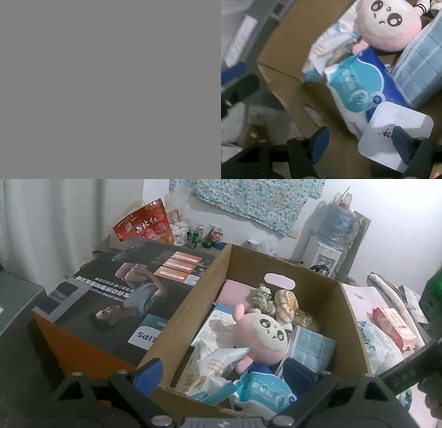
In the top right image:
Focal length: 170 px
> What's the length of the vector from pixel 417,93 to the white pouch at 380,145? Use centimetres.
8.6 cm
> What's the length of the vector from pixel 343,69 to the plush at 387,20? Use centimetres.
10.0 cm
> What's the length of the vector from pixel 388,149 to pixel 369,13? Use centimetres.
19.2 cm
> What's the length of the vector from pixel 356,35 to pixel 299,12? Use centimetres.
11.8 cm
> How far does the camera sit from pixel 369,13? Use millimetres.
236 mm
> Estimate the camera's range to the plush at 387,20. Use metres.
0.221 m
